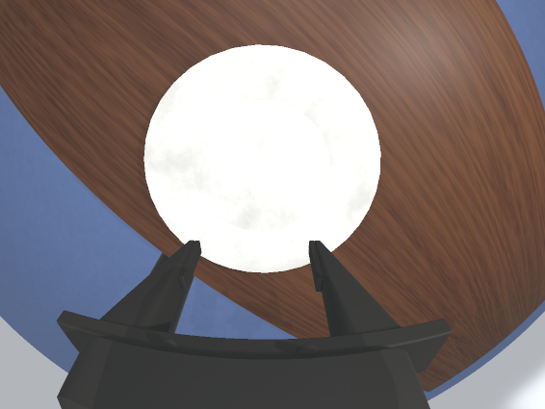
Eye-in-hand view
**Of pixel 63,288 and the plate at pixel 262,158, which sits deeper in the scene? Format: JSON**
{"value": "pixel 63,288"}

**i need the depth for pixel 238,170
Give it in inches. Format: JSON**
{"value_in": 10.8}

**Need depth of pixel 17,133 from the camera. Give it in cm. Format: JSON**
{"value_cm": 105.2}

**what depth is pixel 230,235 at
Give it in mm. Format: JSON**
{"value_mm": 303}

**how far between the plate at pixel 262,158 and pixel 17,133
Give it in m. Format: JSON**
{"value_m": 1.886}

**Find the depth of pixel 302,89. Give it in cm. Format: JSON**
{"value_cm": 23.2}

